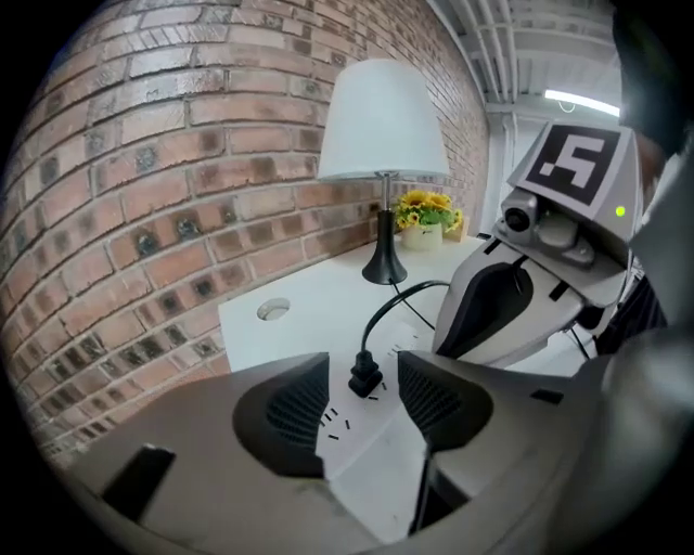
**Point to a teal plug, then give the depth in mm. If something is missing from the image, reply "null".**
null

**the black plug or the spot at (335, 282) nearer to camera
If something is missing from the image, reply "null".**
the black plug

**Along the viewing direction, how far away is the spot at (365, 270)? Measure in mm. Roughly is fine.**
338 mm

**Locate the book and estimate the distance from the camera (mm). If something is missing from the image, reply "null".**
null

**Can you tell if the spot at (383, 382) is more than 50 mm away from the camera?**
yes

